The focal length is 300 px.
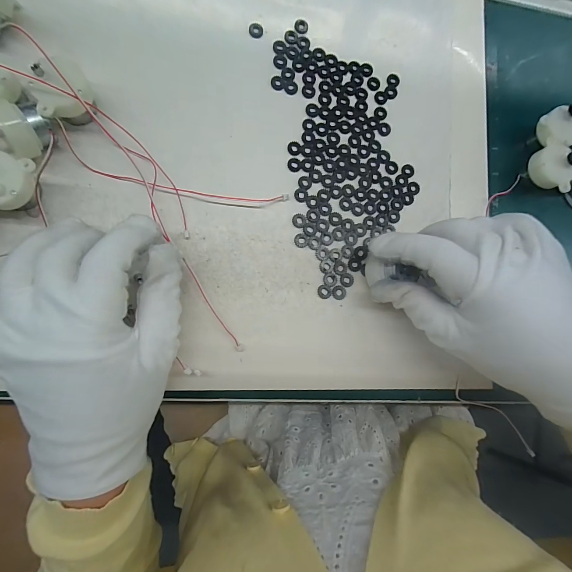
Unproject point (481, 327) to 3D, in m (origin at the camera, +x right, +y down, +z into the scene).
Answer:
(0.107, 0.023, 0.166)

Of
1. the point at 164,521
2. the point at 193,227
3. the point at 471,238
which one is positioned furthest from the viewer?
the point at 164,521

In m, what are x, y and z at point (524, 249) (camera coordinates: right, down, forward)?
(0.130, -0.020, 0.166)

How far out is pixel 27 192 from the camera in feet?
0.604

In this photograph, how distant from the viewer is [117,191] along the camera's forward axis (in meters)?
0.211

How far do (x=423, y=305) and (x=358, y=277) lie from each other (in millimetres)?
55

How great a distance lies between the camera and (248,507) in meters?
0.224

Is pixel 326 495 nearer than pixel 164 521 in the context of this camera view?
Yes

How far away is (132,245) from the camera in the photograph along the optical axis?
16.6 centimetres

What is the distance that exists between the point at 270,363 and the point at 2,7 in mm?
292

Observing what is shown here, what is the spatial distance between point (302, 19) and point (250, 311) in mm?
231

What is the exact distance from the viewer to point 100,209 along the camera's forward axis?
0.208 m

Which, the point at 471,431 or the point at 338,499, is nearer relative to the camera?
the point at 338,499

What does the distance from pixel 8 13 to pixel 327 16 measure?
0.222 metres

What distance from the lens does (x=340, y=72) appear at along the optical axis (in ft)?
0.791

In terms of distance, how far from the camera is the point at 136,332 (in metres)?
0.171

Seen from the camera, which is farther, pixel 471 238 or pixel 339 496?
pixel 339 496

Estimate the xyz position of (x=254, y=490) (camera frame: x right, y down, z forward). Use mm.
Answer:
(-25, 161, 239)

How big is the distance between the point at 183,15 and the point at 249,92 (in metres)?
0.073

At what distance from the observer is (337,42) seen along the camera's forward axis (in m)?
0.241

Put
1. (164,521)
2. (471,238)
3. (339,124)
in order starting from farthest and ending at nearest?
1. (164,521)
2. (339,124)
3. (471,238)

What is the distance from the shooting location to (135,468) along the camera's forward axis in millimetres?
184

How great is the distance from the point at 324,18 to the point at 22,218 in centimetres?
26.8
